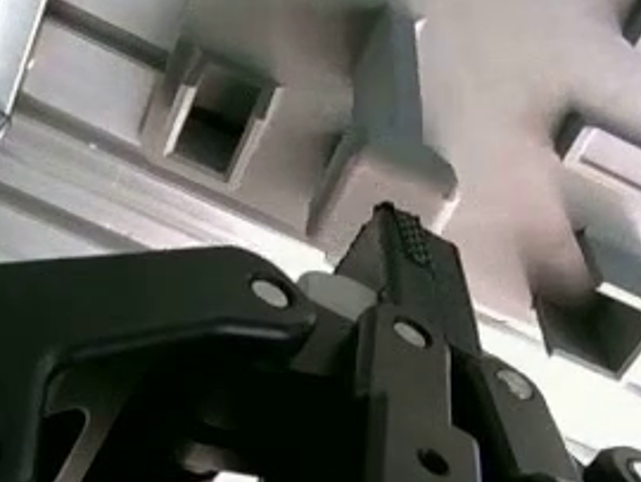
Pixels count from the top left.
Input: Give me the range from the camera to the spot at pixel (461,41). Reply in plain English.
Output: From the lens, the spot at pixel (461,41) is about 339 mm away.
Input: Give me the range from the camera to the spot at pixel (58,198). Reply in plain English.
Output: From the lens, the spot at pixel (58,198) is about 383 mm away.
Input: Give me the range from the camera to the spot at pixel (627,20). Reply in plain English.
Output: From the lens, the spot at pixel (627,20) is about 332 mm away.
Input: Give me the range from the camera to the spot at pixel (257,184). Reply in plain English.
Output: From the lens, the spot at pixel (257,184) is about 371 mm away.
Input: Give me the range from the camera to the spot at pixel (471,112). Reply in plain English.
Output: From the lens, the spot at pixel (471,112) is about 351 mm away.
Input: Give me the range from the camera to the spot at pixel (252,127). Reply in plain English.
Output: From the lens, the spot at pixel (252,127) is about 318 mm away.
